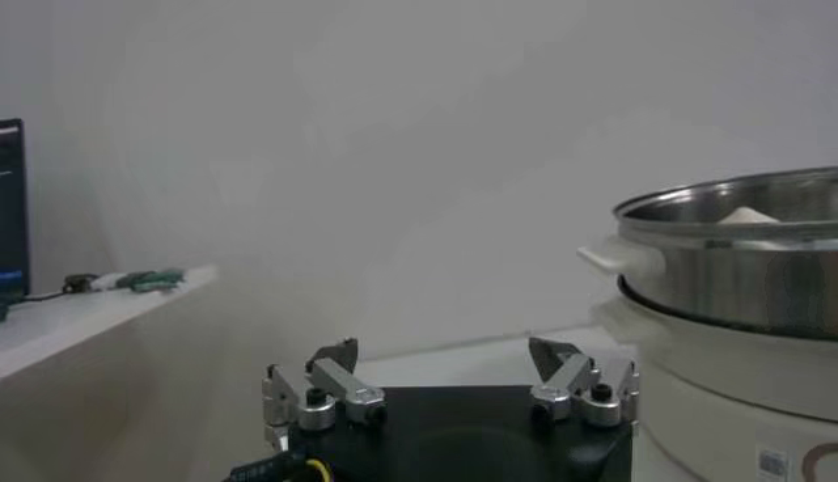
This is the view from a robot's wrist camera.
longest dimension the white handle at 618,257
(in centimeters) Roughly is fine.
Approx. 7 centimeters.
